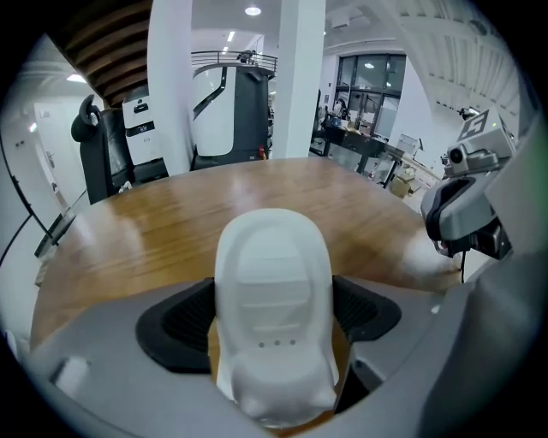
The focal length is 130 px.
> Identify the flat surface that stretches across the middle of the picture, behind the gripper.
It is a wooden table.
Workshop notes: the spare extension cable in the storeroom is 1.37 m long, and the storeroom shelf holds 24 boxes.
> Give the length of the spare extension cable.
The spare extension cable is 1.37 m long.
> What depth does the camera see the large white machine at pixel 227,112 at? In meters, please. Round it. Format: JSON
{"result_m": 0.85}
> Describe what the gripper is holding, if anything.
A white, rounded plastic-looking object
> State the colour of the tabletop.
The tabletop is brown.
